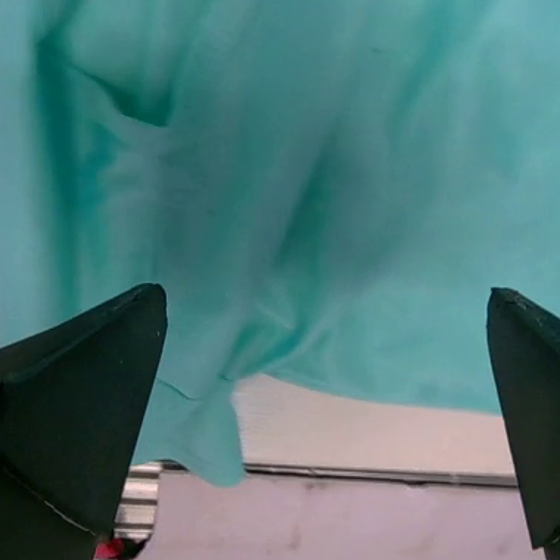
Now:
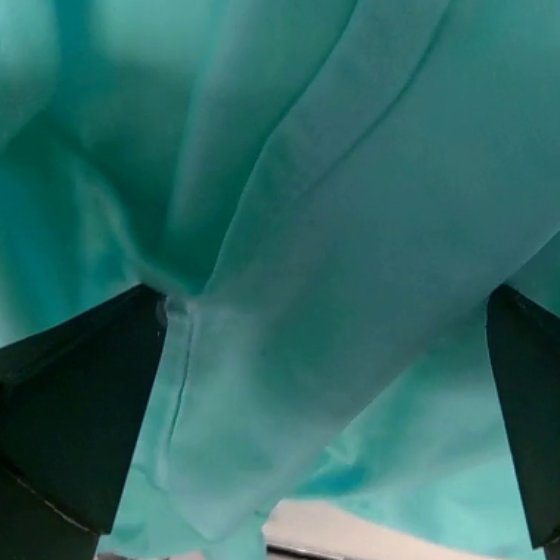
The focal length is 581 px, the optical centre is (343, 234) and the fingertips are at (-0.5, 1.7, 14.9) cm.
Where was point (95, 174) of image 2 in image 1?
[88, 81]
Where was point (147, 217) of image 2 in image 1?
[125, 96]
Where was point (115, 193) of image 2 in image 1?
[103, 88]
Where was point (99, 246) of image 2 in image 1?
[89, 147]
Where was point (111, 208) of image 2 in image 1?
[100, 100]
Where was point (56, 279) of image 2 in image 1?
[59, 179]
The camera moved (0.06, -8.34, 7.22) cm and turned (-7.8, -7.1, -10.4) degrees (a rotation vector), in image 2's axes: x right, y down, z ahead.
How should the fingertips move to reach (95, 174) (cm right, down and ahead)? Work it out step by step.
Match in image 1: (88, 81)
Lens distortion: small
Without the rotation = (88, 81) rotated by (7.8, 7.1, 10.4) degrees = (198, -37)
Disparity in y = -37 - 174 = -211 px
Pixels from centre = -37 - 234 = -271 px
Depth = (focal length * move down - pixels from centre * move ahead) / disparity = (581 * (-8.34) - (-271) * 7.22) / (-211) = (-4845.54 - (-1956.62)) / (-211) = -2888.92 / (-211) = 13.7 cm
Right of the camera = (x - centre x) * depth / focal length = (95 - 343) * 13.7 / 581 = -5.8 cm
Down from the camera = (y - centre y) * depth / focal length = (174 - 234) * 13.7 / 581 = -1.4 cm
From the fingertips = (right, down, depth) - fingertips = (-5.8, -1.4, 13.7) - (-0.5, 1.7, 14.9) = (-5.3, -3.1, -1.2) cm
Is that point where the fingertips would close? no
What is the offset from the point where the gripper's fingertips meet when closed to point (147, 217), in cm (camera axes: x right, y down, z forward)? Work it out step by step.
Match in image 1: (125, 96)
Lens distortion: small
Without the rotation = (125, 96) rotated by (7.8, 7.1, 10.4) degrees = (231, -16)
Disparity in y = -16 - 217 = -233 px
Pixels from centre = -16 - 234 = -250 px
Depth = (focal length * move down - pixels from centre * move ahead) / disparity = (581 * (-8.34) - (-250) * 7.22) / (-233) = (-4845.54 - (-1805)) / (-233) = -3040.54 / (-233) = 13.0 cm
Right of the camera = (x - centre x) * depth / focal length = (147 - 343) * 13.0 / 581 = -4.4 cm
Down from the camera = (y - centre y) * depth / focal length = (217 - 234) * 13.0 / 581 = -0.4 cm
From the fingertips = (right, down, depth) - fingertips = (-4.4, -0.4, 13.0) - (-0.5, 1.7, 14.9) = (-3.9, -2.1, -1.9) cm
Is that point where the fingertips would close? no
